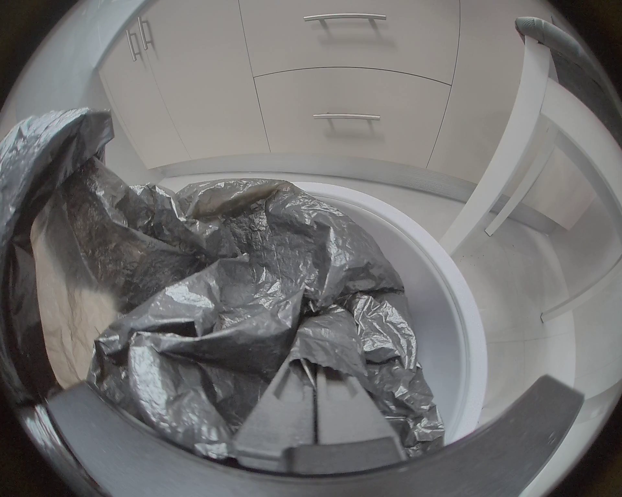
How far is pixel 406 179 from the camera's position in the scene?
47.3 centimetres

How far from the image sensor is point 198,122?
1.307ft

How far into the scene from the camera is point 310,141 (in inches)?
16.22

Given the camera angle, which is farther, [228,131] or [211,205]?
[228,131]

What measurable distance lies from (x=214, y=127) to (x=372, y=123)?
0.47 meters

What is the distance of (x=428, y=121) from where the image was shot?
279 millimetres

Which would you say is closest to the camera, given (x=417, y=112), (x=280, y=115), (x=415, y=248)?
(x=415, y=248)

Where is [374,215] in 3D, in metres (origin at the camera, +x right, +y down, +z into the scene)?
(0.044, -0.023, 0.111)

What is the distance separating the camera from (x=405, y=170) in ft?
1.46

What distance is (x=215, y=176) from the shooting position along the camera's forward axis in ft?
2.11

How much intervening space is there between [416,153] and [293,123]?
0.33 m

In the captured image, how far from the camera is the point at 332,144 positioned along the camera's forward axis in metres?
0.41

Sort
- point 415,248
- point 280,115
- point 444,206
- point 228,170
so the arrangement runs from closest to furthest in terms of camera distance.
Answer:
1. point 415,248
2. point 280,115
3. point 444,206
4. point 228,170

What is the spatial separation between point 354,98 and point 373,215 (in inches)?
14.47

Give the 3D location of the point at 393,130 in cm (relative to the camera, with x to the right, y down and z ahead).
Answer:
(19.8, -28.5, 32.8)

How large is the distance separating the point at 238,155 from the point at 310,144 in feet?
1.02

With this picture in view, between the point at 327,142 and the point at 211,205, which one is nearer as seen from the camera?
the point at 211,205

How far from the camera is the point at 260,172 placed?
23.90 inches

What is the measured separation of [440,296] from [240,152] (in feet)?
2.02

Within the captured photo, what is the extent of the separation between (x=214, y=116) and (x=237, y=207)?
514 millimetres

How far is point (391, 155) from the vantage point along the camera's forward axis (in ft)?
1.26

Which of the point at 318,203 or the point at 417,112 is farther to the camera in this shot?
the point at 417,112

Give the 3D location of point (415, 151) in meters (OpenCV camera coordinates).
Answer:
(0.267, -0.248, 0.351)
